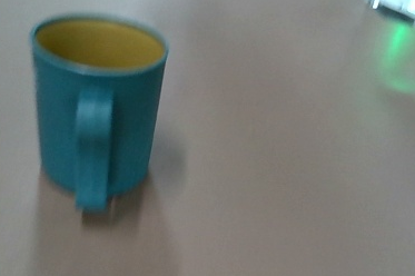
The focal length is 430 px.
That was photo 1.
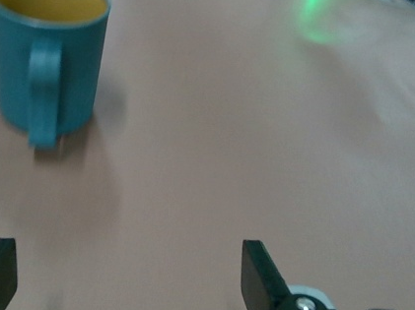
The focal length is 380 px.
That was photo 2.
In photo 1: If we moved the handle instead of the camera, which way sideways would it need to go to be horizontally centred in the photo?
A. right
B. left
A
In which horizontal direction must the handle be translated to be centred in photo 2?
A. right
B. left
A
